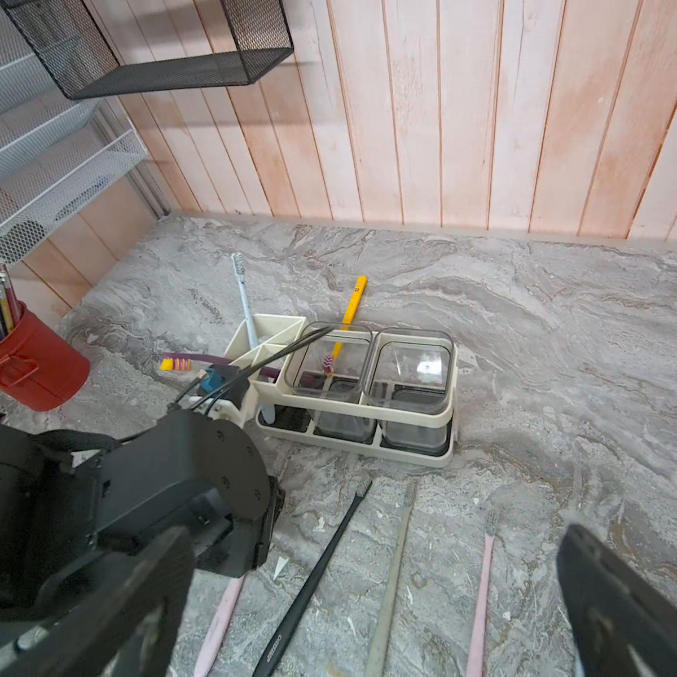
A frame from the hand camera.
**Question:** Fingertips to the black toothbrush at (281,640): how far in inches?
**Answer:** 12.4 inches

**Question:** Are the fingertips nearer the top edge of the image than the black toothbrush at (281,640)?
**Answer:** yes

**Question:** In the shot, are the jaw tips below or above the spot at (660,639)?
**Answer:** above

